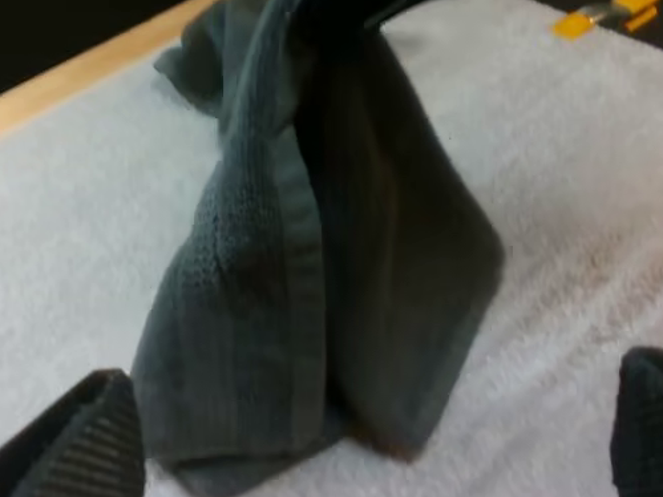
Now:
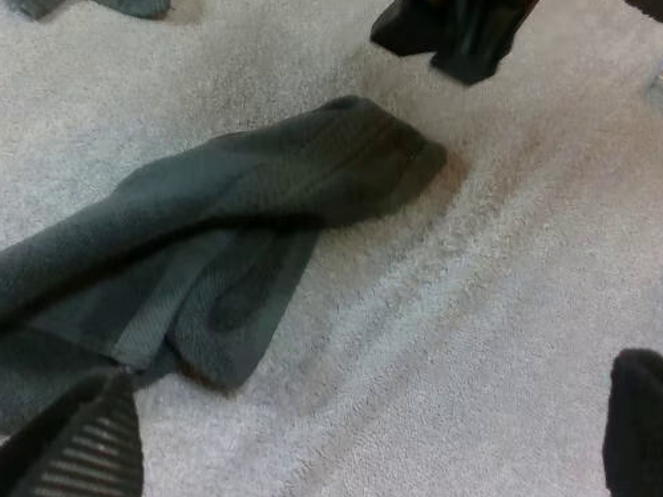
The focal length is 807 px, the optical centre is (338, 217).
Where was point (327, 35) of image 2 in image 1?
[485, 151]
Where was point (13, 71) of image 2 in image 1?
hidden
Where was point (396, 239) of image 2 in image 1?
[550, 326]
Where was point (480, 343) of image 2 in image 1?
hidden
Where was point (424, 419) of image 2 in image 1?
[581, 492]
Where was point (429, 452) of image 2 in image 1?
out of view
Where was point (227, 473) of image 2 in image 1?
out of view
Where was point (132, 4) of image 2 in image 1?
hidden
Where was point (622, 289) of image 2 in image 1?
out of view
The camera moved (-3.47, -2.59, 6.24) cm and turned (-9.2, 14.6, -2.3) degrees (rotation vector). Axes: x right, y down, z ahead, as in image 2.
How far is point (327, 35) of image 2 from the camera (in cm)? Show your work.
Same point in image 1: (485, 151)
Lens distortion: small
Corrected for the turn = (485, 151) rotated by (9.2, -14.6, 2.3) degrees = (284, 21)
Shift in x = 284 - 327 = -43 px
Pixels from centre = 284 - 338 = -54 px
Depth = (focal length × move right - pixels from centre × move ahead) / shift = (807 × (-3.47) - (-54) × 6.24) / (-43) = (-2800.29 - (-336.96)) / (-43) = -2463.33 / (-43) = 57.3 cm
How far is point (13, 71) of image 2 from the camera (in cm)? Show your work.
Same point in image 1: hidden, so can't triangulate
Depth by eye ≈ 49.6 cm
